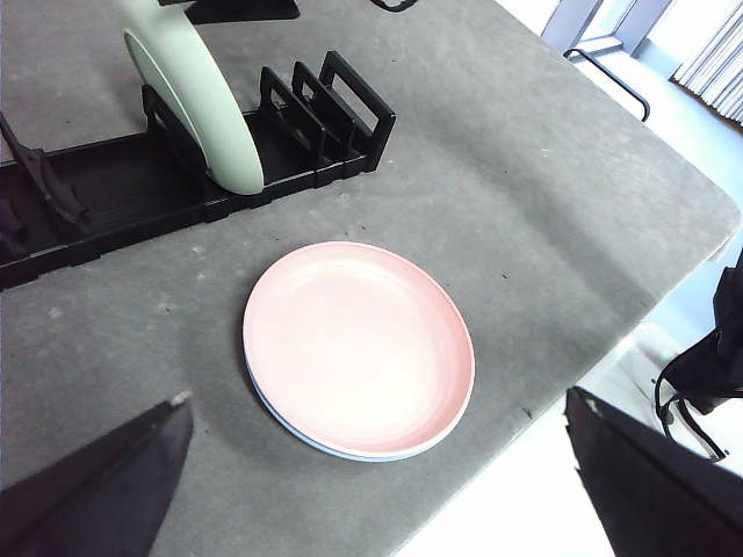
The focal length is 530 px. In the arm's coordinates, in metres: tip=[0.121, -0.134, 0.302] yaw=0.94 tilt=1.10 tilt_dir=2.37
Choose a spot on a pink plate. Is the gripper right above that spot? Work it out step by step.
Pink plate: pixel (360, 354)
Where the gripper would land: below the image
Offset right in the image ≈ 0.056 m
Offset up in the image ≈ 0.196 m
Image right, in the arm's axes = (cos(yaw), sin(yaw)) = (cos(0.94), sin(0.94)) = (0.590, 0.808)
Image up, in the arm's axes = (-sin(yaw), cos(yaw)) = (-0.808, 0.590)
Move = offset right · image right + offset up · image up = 0.056 · (0.590, 0.808) + 0.196 · (-0.808, 0.590) = (-0.125, 0.161) m
Goal = tip + move = (0.121, -0.134) + (-0.125, 0.161) = (-0.004, 0.027) m
Length of the move = √((-0.125)² + 0.161²) = 0.204 m
Lined up (within 0.02 m)? 0.204 ≥ 0.02, so no
